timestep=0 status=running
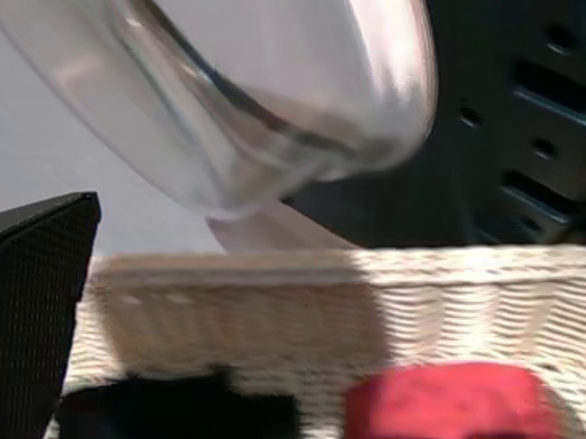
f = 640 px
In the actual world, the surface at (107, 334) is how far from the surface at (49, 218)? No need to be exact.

Around 22 centimetres

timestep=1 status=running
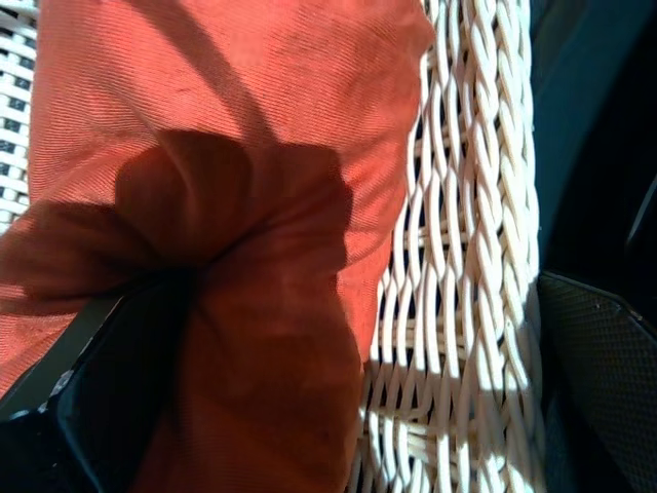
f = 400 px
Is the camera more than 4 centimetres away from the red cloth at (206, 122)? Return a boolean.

True

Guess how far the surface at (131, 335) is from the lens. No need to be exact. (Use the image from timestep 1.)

Around 8 centimetres

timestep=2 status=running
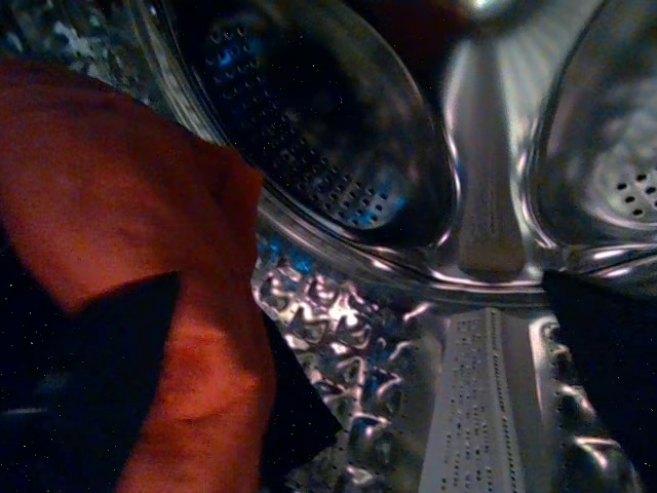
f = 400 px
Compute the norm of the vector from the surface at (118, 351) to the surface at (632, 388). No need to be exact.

Around 9 centimetres

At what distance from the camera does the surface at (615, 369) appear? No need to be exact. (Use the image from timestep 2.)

Around 7 centimetres

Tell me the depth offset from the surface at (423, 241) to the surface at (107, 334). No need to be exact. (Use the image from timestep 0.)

Around -5 centimetres

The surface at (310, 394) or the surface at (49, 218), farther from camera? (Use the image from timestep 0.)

The surface at (310, 394)

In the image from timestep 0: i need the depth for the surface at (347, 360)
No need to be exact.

Around 30 centimetres

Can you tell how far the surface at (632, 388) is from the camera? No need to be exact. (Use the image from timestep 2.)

Around 7 centimetres

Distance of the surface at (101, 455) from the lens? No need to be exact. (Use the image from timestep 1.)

Around 7 centimetres

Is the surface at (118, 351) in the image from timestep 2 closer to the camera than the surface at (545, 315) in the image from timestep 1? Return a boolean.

True

